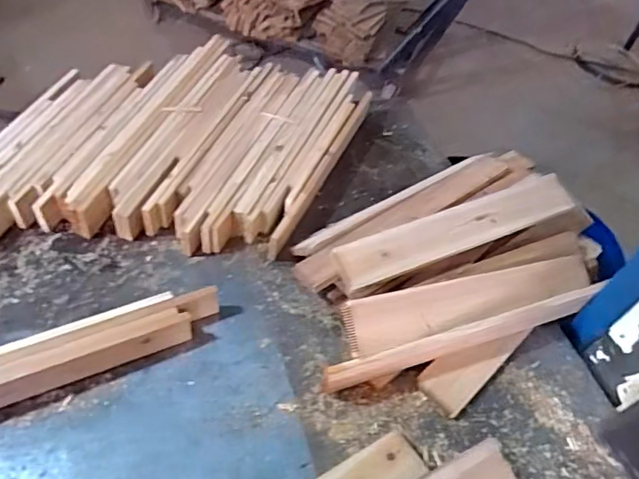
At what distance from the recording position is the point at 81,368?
0.722 m

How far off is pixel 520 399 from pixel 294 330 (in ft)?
1.201

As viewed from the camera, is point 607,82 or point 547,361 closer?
point 547,361

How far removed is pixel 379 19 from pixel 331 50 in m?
0.227

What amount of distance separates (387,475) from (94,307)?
50.3 cm

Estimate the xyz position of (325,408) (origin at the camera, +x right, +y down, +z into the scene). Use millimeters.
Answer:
(9, 248, 757)

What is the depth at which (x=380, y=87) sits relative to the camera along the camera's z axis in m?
2.173

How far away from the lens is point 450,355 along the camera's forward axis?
32.62 inches

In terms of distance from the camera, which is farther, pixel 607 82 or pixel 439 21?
pixel 607 82

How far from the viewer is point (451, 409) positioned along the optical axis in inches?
30.73

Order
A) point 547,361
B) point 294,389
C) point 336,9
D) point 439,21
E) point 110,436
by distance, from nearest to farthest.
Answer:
point 110,436, point 294,389, point 547,361, point 439,21, point 336,9

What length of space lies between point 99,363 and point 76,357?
34 millimetres

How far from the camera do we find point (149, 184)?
0.923m

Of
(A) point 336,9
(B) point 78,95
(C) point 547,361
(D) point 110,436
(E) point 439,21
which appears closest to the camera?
(D) point 110,436

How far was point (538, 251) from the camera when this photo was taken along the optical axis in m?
0.923

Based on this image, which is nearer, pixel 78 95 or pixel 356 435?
pixel 356 435

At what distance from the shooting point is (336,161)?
42.32 inches

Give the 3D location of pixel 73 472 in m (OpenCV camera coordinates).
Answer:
(-0.320, 0.303, 0.660)

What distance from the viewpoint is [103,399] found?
0.722 m

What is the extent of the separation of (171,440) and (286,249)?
0.368m

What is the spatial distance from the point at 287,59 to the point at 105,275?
5.827 feet

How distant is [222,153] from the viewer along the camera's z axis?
39.54 inches

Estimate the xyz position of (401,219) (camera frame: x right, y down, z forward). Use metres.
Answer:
(0.142, -0.034, 0.906)
